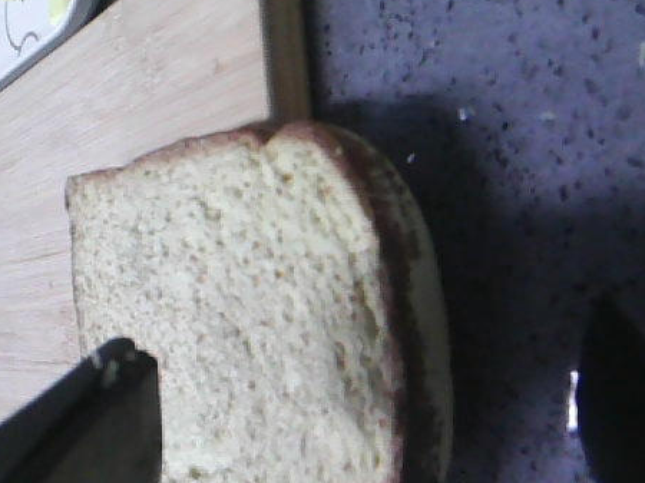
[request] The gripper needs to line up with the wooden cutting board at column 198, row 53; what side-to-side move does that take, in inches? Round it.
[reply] Left: 2 inches.
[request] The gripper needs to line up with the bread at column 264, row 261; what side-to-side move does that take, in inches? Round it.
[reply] Left: 1 inch.
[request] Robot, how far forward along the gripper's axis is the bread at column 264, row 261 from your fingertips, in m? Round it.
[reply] 0.05 metres.
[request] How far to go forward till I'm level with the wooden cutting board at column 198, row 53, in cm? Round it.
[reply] 12 centimetres.
